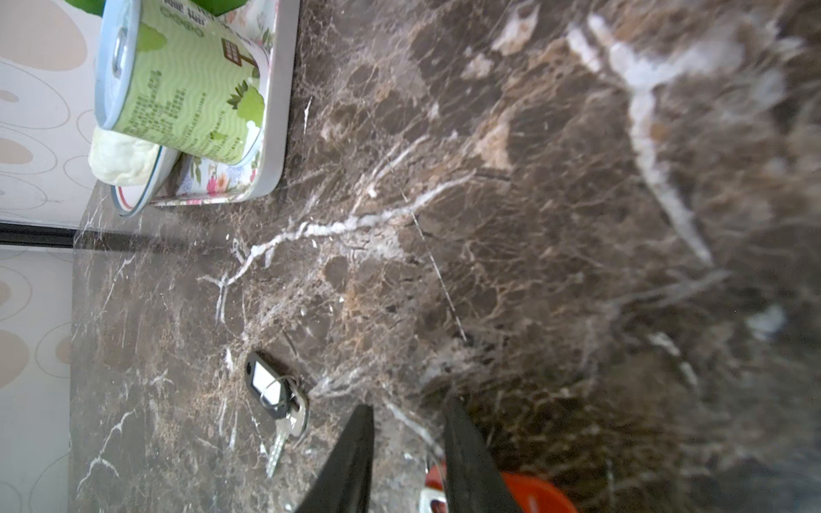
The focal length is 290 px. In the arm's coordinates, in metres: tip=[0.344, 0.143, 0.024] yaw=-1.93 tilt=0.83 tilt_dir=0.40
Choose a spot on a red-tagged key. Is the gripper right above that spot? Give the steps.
Red-tagged key: at (434, 486)
Where the gripper would land: (426, 405)
Offset right in the image ≈ 0.003 m
Offset up in the image ≈ -0.025 m
Image right, in the arm's axes = (cos(yaw), sin(yaw)) = (cos(-1.93), sin(-1.93)) = (-0.352, -0.936)
Image up, in the arm's axes = (-sin(yaw), cos(yaw)) = (0.936, -0.352)
Move = offset right × image right + offset up × image up = 0.003 × (-0.352, -0.936) + (-0.025) × (0.936, -0.352) = (-0.024, 0.006) m
Target = tip + move = (0.344, 0.143) + (-0.024, 0.006) = (0.320, 0.149) m
Distance to move = √((-0.024)² + 0.006²) = 0.025 m
Lined up (within 0.02 m)? 0.025 ≥ 0.02, so no
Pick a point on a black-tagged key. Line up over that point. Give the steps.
Black-tagged key: at (271, 386)
Where the gripper would land: (426, 405)
Offset right in the image ≈ -0.093 m
Offset up in the image ≈ -0.010 m (measured parallel to the ground, though from here the point appears above the landing spot)
Image right, in the arm's axes = (cos(yaw), sin(yaw)) = (cos(-1.93), sin(-1.93)) = (-0.352, -0.936)
Image up, in the arm's axes = (-sin(yaw), cos(yaw)) = (0.936, -0.352)
Move = offset right × image right + offset up × image up = -0.093 × (-0.352, -0.936) + (-0.010) × (0.936, -0.352) = (0.023, 0.091) m
Target = tip + move = (0.344, 0.143) + (0.023, 0.091) = (0.367, 0.234) m
Distance to move = √(0.023² + 0.091²) = 0.094 m
Lined up to begin with (within 0.02 m)? 0.094 ≥ 0.02, so no
